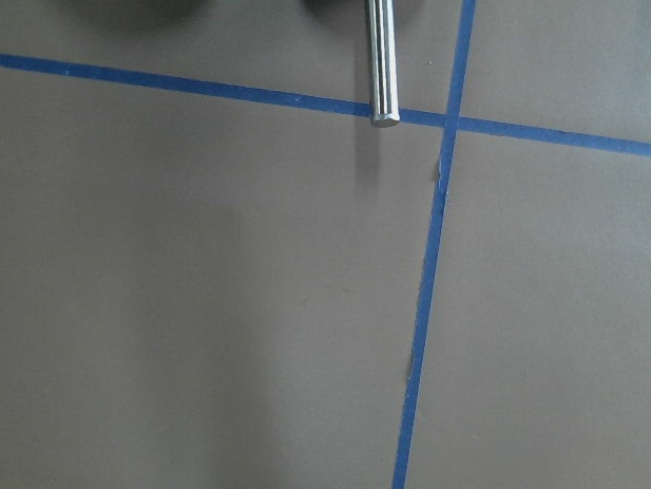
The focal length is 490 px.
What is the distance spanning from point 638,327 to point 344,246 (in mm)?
245

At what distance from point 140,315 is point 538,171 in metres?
0.32

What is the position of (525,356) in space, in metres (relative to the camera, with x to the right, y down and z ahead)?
(0.159, 0.089, 0.386)

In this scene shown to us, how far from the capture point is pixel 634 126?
0.38 meters

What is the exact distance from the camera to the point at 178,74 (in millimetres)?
361

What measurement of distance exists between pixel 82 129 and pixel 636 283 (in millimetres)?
442

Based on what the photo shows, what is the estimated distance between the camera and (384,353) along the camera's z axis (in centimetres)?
38.2

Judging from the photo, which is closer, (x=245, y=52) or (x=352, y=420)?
(x=245, y=52)

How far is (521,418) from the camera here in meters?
0.39

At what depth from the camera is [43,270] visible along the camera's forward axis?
367mm

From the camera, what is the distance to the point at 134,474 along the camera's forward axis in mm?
381

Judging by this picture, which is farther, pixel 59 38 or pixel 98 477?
pixel 98 477

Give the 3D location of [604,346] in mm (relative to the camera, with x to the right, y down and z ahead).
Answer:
(223, 82, 388)

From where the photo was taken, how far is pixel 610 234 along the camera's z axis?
0.38 metres

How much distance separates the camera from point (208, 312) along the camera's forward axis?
1.228 feet

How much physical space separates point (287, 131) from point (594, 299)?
0.899 ft

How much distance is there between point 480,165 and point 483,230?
0.165ft

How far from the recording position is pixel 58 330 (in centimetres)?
37.1

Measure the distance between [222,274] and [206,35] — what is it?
0.18 meters

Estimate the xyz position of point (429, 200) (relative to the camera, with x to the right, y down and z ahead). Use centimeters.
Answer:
(8.0, -3.4, 37.4)
